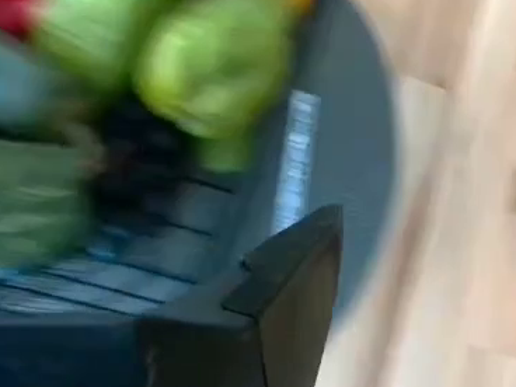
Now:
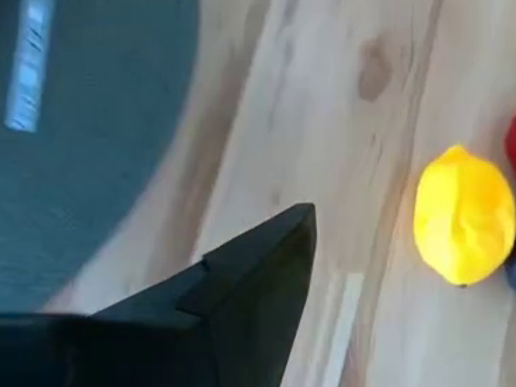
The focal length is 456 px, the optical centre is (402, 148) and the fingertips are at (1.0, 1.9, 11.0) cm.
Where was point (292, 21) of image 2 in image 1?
[461, 154]
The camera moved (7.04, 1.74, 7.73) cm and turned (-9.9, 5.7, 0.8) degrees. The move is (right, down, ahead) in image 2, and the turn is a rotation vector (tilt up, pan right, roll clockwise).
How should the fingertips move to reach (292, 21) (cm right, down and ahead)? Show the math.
Same point in image 1: (461, 154)
Lens distortion: small
With the camera's turn undone = (461, 154) rotated by (9.9, -5.7, -0.8) degrees = (415, 74)
Shift in x = 415 - 292 = 123 px
Pixels from centre = 415 - 402 = 13 px
Depth = (focal length * move right - pixels from centre * move ahead) / shift = (456 * 7.04 - 13 * 7.73) / 123 = (3210.24 - 100.49) / 123 = 3109.75 / 123 = 25.3 cm
Right of the camera = (x - centre x) * depth / focal length = (292 - 402) * 25.3 / 456 = -6.1 cm
Down from the camera = (y - centre y) * depth / focal length = (21 - 148) * 25.3 / 456 = -7.0 cm
From the fingertips = (right, down, depth) - fingertips = (-6.1, -7.0, 25.3) - (1.0, 1.9, 11.0) = (-7.1, -8.9, 14.3) cm
Between the fingers? no
